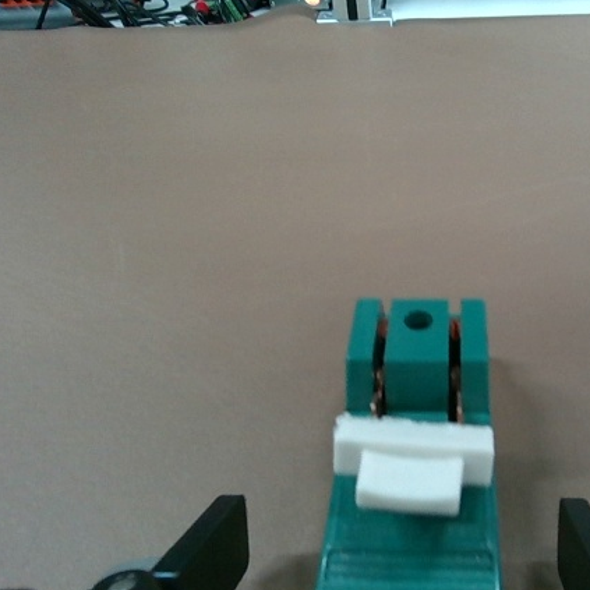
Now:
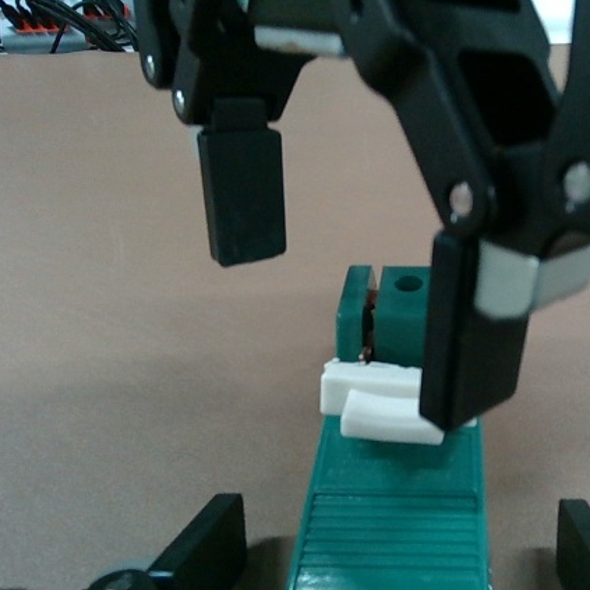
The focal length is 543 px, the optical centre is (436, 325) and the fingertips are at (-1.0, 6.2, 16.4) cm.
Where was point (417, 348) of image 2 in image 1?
[429, 390]
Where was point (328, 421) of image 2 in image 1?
[341, 480]
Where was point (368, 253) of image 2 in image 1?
[374, 272]
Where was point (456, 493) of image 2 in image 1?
[471, 550]
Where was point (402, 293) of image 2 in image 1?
[412, 332]
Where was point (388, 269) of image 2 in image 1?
[397, 302]
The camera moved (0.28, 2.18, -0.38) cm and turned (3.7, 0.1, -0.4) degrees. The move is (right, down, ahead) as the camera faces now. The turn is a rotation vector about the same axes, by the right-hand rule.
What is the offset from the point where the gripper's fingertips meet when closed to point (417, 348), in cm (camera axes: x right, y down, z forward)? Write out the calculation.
In image 1: (429, 390)
Lens distortion: small
Corrected for the turn = (429, 390) rotated by (-3.7, -0.1, 0.4) degrees = (427, 426)
Parallax in y = 426 − 348 = 78 px
Pixels from centre = 426 − 325 = 101 px
Depth = (focal length × move down − pixels from centre × move ahead) / parallax = (543 × 2.18 − 101 × (-0.38)) / 78 = (1183.74 − (-38.38)) / 78 = 1222.12 / 78 = 15.7 cm
Right of the camera = (x − centre x) × depth / focal length = (417 − 436) × 15.7 / 543 = -0.5 cm
Down from the camera = (y − centre y) × depth / focal length = (348 − 325) × 15.7 / 543 = 0.7 cm
Offset = (right, down, depth) − fingertips = (-0.5, 0.7, 15.7) − (-1.0, 6.2, 16.4) = (0.5, -5.5, -0.7) cm
Between the fingers? no
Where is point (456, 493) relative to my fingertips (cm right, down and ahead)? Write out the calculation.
In image 1: (471, 550)
Lens distortion: small
Corrected for the turn = (471, 550) rotated by (-3.7, -0.1, 0.4) degrees = (469, 592)
Parallax in y = 592 − 493 = 99 px
Pixels from centre = 592 − 325 = 267 px
Depth = (focal length × move down − pixels from centre × move ahead) / parallax = (543 × 2.18 − 267 × (-0.38)) / 99 = (1183.74 − (-101.46)) / 99 = 1285.2 / 99 = 13.0 cm
Right of the camera = (x − centre x) × depth / focal length = (456 − 436) × 13.0 / 543 = 0.5 cm
Down from the camera = (y − centre y) × depth / focal length = (493 − 325) × 13.0 / 543 = 4.0 cm
Offset = (right, down, depth) − fingertips = (0.5, 4.0, 13.0) − (-1.0, 6.2, 16.4) = (1.5, -2.2, -3.4) cm
Between the fingers? no
